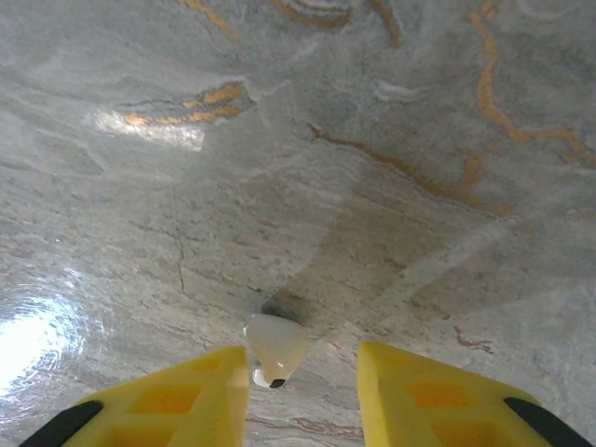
the earbud at (x=277, y=342)_width: 1.4 centimetres
the earbud at (x=277, y=342) distance from lens: 9.4 centimetres
